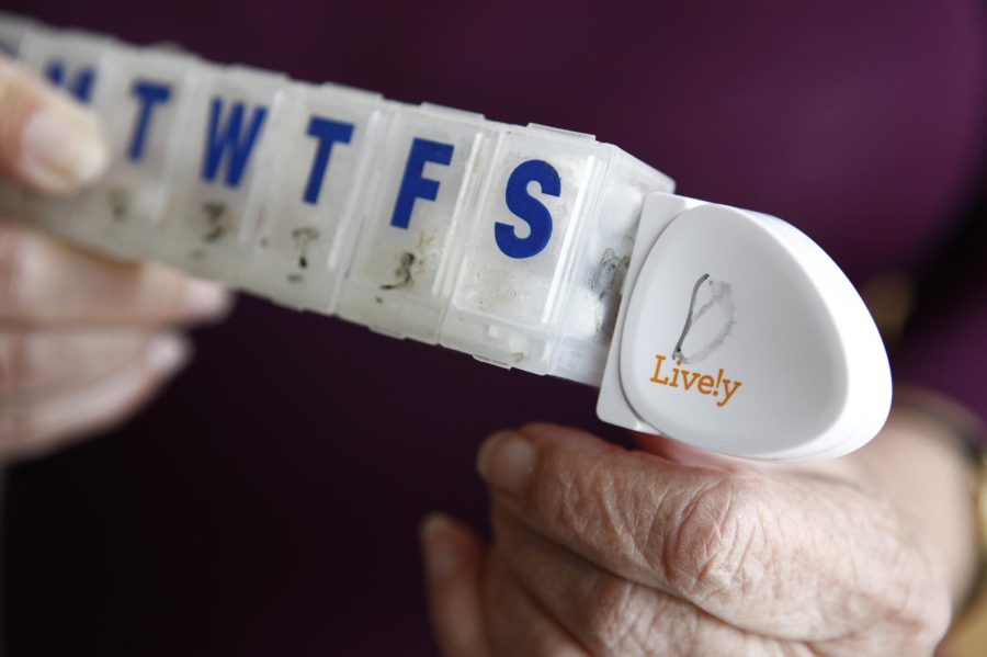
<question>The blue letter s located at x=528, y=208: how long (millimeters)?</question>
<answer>17 millimeters.</answer>
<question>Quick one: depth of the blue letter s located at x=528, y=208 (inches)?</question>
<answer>7.8 inches.</answer>
